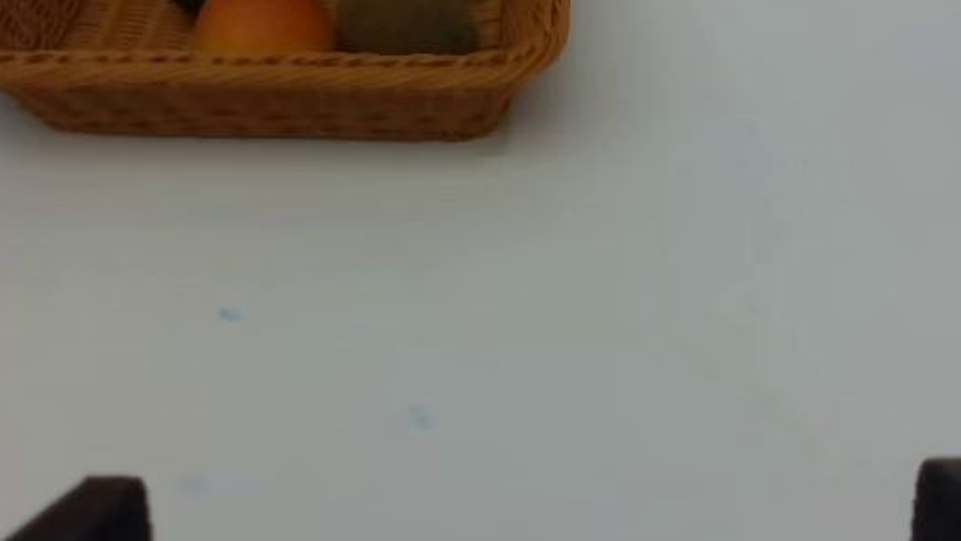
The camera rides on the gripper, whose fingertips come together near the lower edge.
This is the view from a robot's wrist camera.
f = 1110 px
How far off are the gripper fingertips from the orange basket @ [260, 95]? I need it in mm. 371 millimeters.
